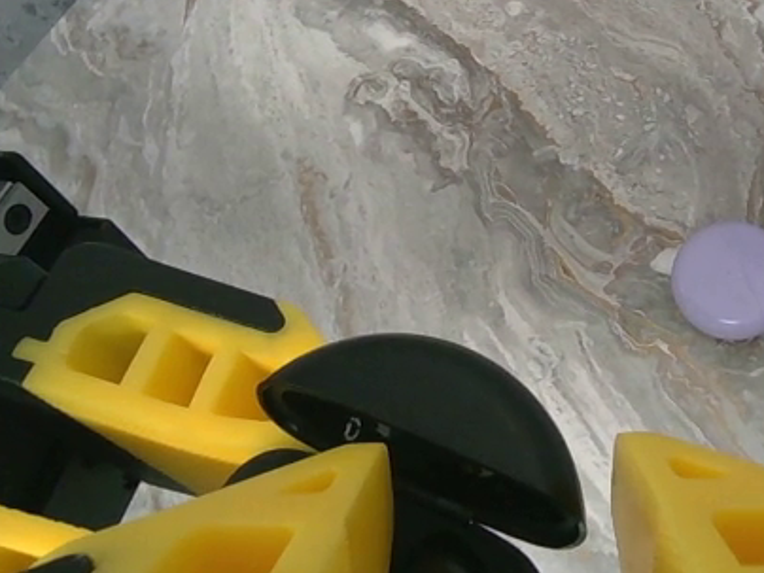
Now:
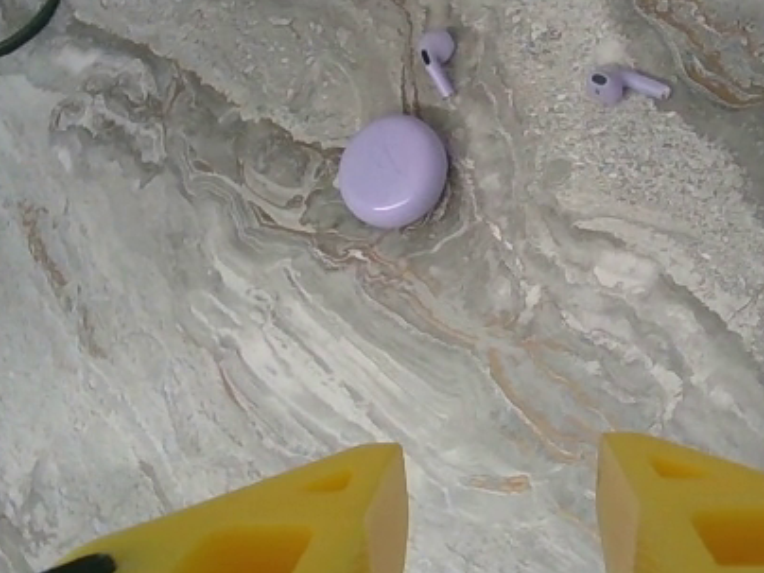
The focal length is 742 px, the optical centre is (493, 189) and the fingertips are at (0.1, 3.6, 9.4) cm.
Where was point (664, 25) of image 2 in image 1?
out of view
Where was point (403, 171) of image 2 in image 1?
[753, 289]
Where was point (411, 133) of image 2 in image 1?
out of view
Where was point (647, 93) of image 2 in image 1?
out of view
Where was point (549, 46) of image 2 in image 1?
out of view
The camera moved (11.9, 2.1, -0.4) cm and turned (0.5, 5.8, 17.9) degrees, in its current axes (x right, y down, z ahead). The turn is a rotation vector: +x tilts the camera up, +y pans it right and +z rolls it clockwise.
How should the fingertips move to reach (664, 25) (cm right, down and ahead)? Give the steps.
Match in image 1: out of view, so can't triangulate
Depth ≈ 30.2 cm
Right of the camera = (x - centre x) * depth / focal length = (664 - 493) * 30.2 / 742 = 7.0 cm
Down from the camera = (y - centre y) * depth / focal length = (25 - 189) * 30.2 / 742 = -6.7 cm
Offset = (right, down, depth) - fingertips = (7.0, -6.7, 30.2) - (0.1, 3.6, 9.4) = (6.9, -10.3, 20.8) cm
Is that point where the fingertips would close? no
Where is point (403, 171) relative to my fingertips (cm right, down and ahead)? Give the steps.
Match in image 1: (753, 289)
Lens distortion: small
Corrected for the turn = (753, 289) rotated by (-0.5, -5.8, -17.9) degrees = (691, 221)
Disparity in x = 691 - 403 = 288 px
Pixels from centre = 691 - 493 = 198 px
Depth = (focal length * move right - pixels from centre * move ahead) / disparity = (742 * 11.9 - 198 * (-0.4)) / 288 = (8829.8 - (-79.2)) / 288 = 8909 / 288 = 30.9 cm
Right of the camera = (x - centre x) * depth / focal length = (403 - 493) * 30.9 / 742 = -3.7 cm
Down from the camera = (y - centre y) * depth / focal length = (171 - 189) * 30.9 / 742 = -0.7 cm
Offset = (right, down, depth) - fingertips = (-3.7, -0.7, 30.9) - (0.1, 3.6, 9.4) = (-3.8, -4.3, 21.5) cm
Is that point where the fingertips would close? no
